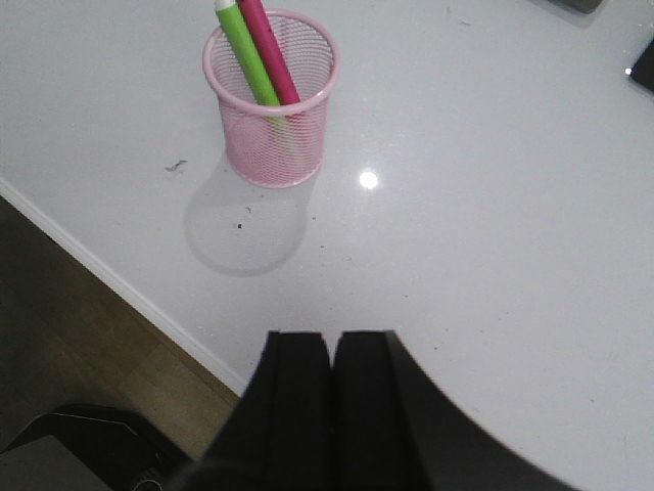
1. I'd like to know how much farther point column 180, row 421 is than point column 557, row 54 from where the camera is. (in centimeters) Answer in JSON.
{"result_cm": 52.5}
2. Need depth of point column 534, row 179 from the camera. (in centimeters) Answer in JSON.
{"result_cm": 42.2}
3. From where this photo was taken, how far away is point column 73, row 238? (in centimeters) Answer in JSON.
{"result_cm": 37.5}
4. What's the distance from my viewpoint to point column 463, row 162? (in centimeters) Answer in JSON.
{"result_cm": 42.5}
5. Tell me how far it is between point column 534, row 179 and point column 73, row 238. (in centimeters) Answer in JSON.
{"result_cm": 36.8}
6. What's the distance to point column 524, row 298 from the camera position? (in centimeters) Answer in JSON.
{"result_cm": 37.6}
7. What depth does the camera see point column 134, row 274 at? (in centimeters) Answer in JSON.
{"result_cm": 36.6}
8. So how far is point column 134, row 274 from point column 557, row 54? (in centimeters) Answer in JSON.
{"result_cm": 42.8}
